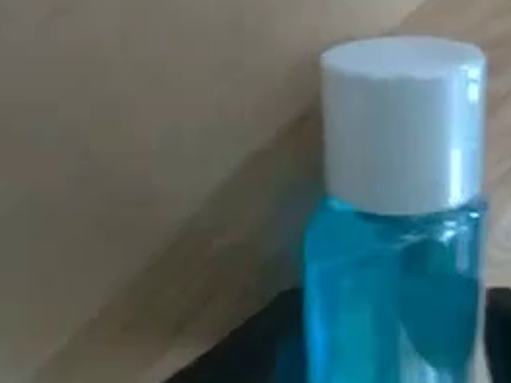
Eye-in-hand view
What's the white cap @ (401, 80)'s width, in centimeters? ~1.9 cm
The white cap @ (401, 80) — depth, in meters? ~0.071 m
